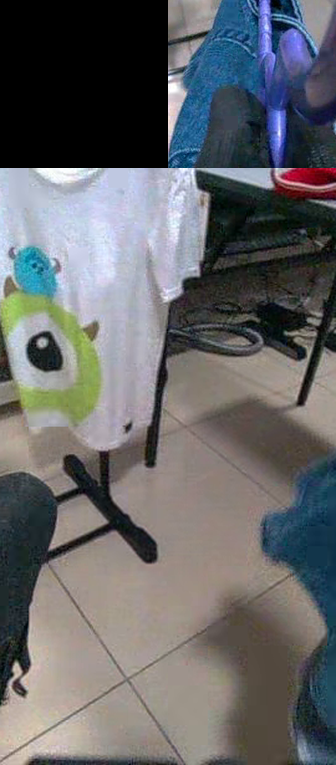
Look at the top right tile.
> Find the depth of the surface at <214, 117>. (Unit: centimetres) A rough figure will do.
roughly 7 cm
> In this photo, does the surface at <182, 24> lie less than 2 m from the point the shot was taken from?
yes
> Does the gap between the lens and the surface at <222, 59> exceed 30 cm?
no
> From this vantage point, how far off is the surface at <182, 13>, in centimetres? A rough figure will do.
roughly 122 cm
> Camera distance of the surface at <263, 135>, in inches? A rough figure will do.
roughly 3 in
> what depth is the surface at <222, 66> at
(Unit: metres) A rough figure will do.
roughly 0.13 m
